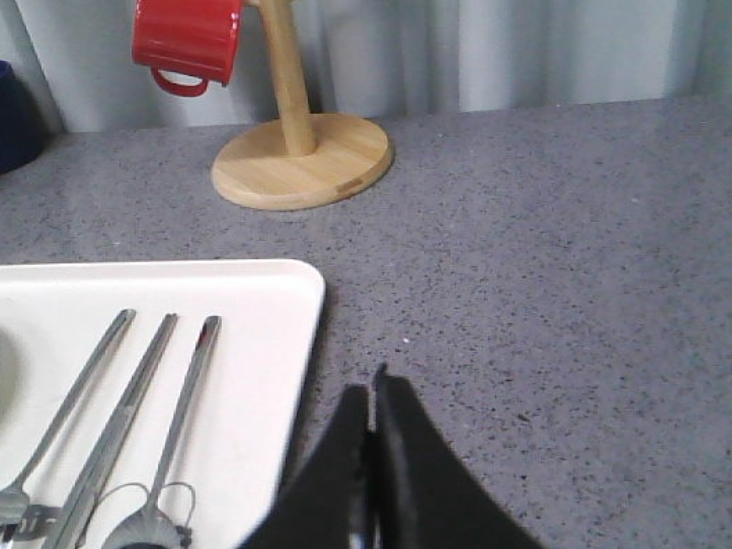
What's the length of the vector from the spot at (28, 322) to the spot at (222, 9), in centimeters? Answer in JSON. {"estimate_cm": 23.8}
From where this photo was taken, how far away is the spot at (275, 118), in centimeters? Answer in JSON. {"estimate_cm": 65.1}
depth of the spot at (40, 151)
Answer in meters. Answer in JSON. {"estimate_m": 0.636}
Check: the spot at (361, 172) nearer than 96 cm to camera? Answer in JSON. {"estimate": true}
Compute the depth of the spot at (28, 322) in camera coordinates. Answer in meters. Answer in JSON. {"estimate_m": 0.432}
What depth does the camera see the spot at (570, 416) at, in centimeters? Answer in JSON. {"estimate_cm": 33.4}
